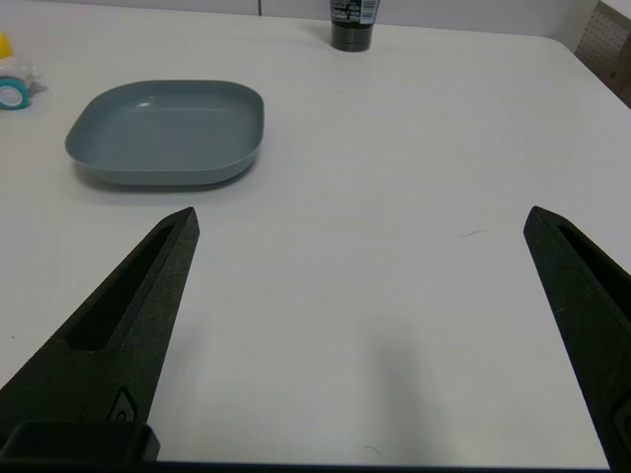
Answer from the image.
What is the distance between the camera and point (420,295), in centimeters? Around 23.3 cm.
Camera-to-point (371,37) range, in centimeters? Around 49.7 cm.
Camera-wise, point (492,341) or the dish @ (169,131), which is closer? Point (492,341).
